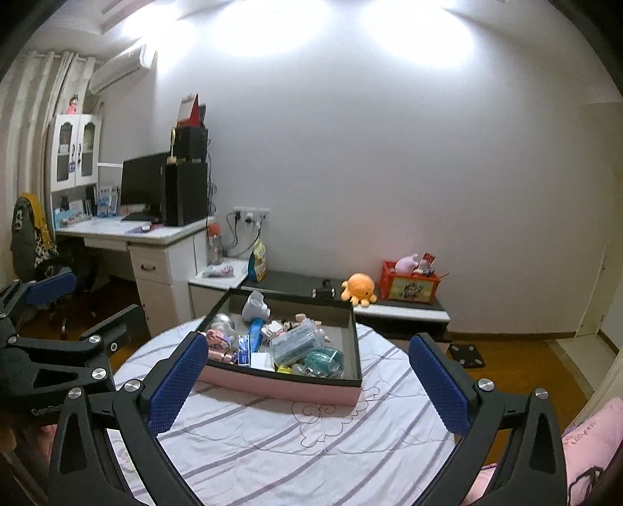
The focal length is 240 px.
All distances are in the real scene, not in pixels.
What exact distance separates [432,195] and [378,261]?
1.734ft

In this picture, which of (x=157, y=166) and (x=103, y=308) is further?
(x=103, y=308)

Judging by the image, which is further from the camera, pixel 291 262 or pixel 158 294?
pixel 291 262

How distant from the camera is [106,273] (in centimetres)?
183.8

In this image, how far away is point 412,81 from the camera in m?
1.007

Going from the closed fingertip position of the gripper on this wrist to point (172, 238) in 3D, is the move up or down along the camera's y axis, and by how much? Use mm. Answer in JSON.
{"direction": "up", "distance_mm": 174}

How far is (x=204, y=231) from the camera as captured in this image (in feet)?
4.426

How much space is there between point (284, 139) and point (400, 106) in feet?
2.358

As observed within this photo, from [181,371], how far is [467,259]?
167.0 centimetres

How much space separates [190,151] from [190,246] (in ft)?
1.771

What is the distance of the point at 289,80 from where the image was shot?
1116mm

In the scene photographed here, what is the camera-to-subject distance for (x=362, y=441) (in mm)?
249

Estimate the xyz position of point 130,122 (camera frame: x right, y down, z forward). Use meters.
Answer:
(-1.465, -1.199, 1.317)

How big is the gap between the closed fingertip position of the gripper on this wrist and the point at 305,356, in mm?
255

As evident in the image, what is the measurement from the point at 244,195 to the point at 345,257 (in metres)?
0.733

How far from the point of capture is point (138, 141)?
4.483 ft

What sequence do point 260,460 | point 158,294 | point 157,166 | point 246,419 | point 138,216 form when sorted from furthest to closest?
point 138,216, point 157,166, point 158,294, point 246,419, point 260,460

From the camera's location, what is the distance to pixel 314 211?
1.382m

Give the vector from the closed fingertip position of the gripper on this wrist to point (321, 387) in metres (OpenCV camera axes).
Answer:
(0.019, 0.131, 0.174)

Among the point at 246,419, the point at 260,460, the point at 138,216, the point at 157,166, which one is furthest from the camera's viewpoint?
the point at 138,216

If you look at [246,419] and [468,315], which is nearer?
[246,419]

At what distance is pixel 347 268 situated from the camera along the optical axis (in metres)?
1.470

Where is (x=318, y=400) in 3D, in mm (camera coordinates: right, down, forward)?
(18, 195, 312)

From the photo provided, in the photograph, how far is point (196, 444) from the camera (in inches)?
8.64

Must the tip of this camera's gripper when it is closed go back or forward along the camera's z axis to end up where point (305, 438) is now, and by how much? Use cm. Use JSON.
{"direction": "forward", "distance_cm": 12.7}

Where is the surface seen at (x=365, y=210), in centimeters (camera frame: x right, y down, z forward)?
(34.0, -32.4, 133.7)

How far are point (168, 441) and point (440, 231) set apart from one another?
1553mm
